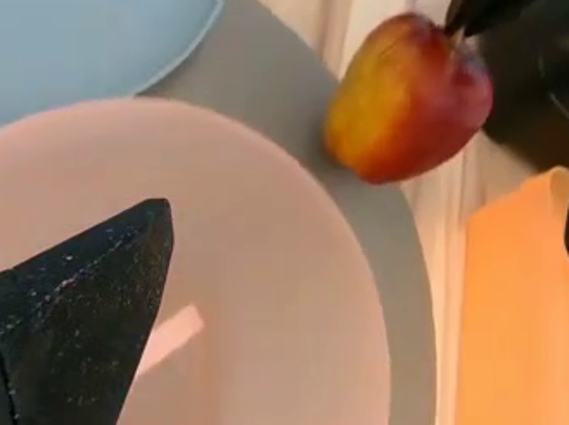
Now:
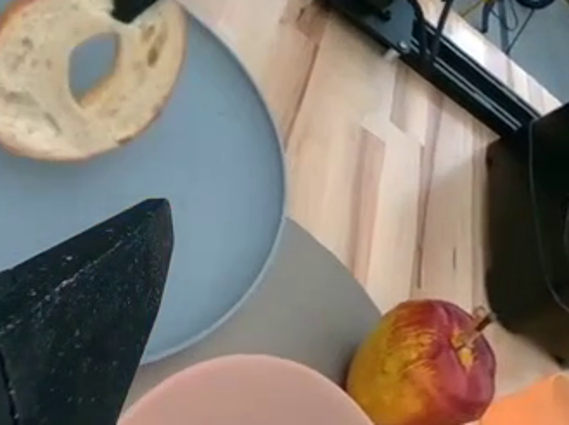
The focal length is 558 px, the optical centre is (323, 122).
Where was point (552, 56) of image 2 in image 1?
out of view
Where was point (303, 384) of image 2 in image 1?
[232, 143]
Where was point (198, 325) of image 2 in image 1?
[112, 91]
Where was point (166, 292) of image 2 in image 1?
[71, 53]
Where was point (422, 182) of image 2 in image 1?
out of view
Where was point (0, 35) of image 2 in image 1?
out of view
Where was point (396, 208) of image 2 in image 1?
out of view
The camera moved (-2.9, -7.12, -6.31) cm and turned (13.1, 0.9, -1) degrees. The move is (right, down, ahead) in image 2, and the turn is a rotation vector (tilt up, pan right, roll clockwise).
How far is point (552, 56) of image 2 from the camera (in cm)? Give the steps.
In image 1: out of view, so can't triangulate
Estimated depth ≈ 337.7 cm
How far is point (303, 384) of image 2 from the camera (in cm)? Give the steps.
In image 1: (232, 143)
Lens distortion: small
Without the rotation = (232, 143) rotated by (-13.1, -0.9, 1) degrees = (218, 273)
Parallax in y = 273 - 384 = -111 px
Pixels from centre = 273 - 122 = 151 px
Depth = (focal length · move down - pixels from centre · move ahead) / parallax = (558 · (-7.12) - 151 · (-6.31)) / (-111) = (-3972.96 - (-952.81)) / (-111) = -3020.15 / (-111) = 27.2 cm
